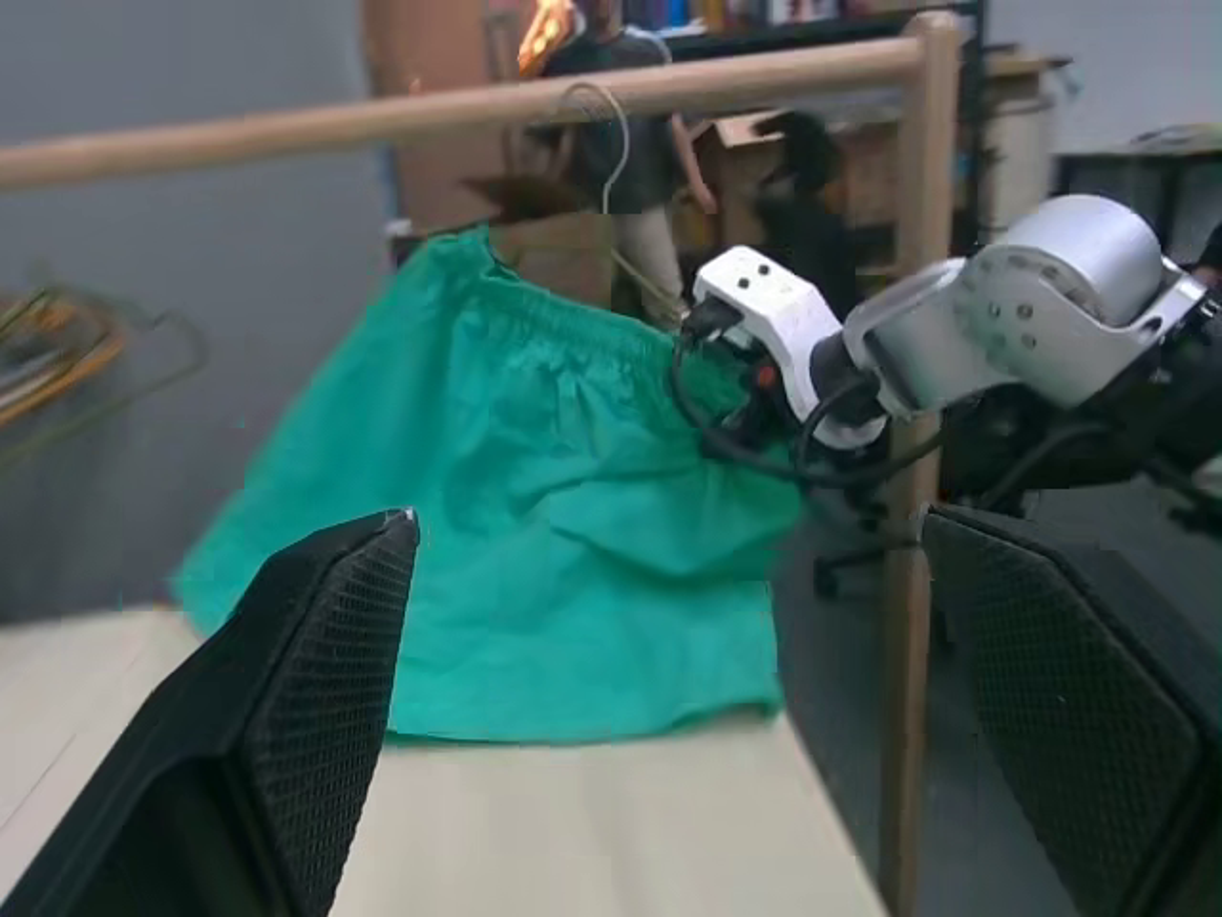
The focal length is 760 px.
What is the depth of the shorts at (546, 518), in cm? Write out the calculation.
Real size ~ 26.0 cm
Edge pixels: (421, 737), (655, 330)
Size in the image = sqrt((655 - 421)**2 + (737 - 330)**2) = 469 px
Distance from the camera = focal length * real size / size in the image = 760 * 26.0 / 469 = 42.1 cm
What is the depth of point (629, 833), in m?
0.306
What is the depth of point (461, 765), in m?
0.352
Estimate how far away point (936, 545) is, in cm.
10.3
